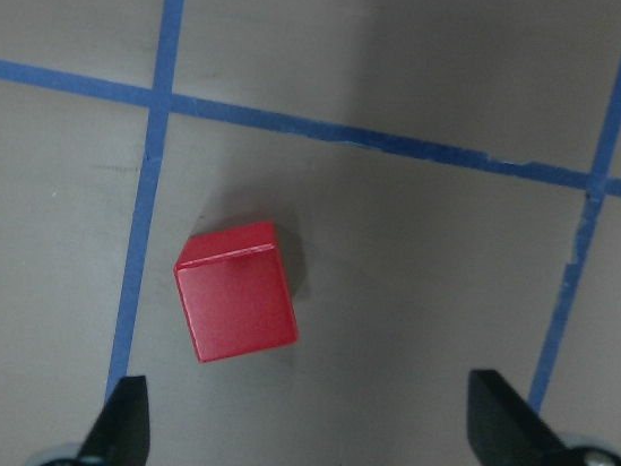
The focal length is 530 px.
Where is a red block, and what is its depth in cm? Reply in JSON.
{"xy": [229, 270], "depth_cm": 22.2}
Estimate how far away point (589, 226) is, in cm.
27.9
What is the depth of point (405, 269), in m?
0.280
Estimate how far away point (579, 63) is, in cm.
26.1
